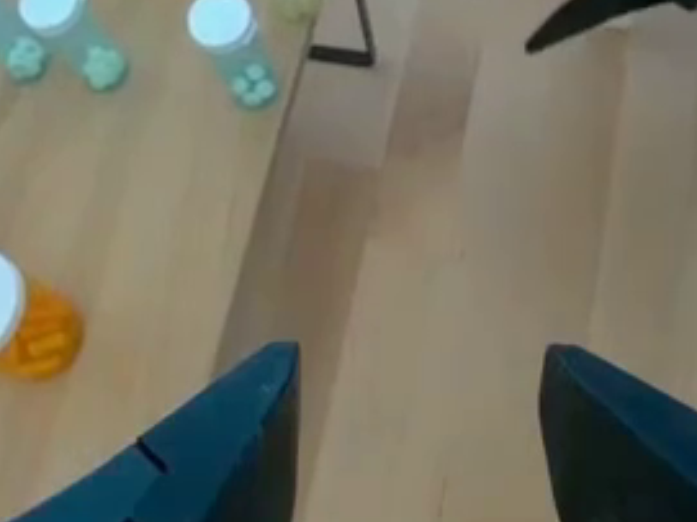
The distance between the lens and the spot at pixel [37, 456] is 0.357 meters.
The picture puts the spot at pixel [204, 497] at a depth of 0.065 meters.
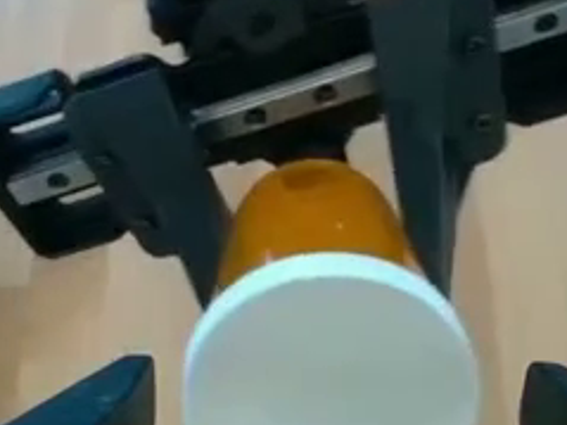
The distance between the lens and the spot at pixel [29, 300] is 0.466 meters.
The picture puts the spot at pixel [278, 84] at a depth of 0.217 meters.
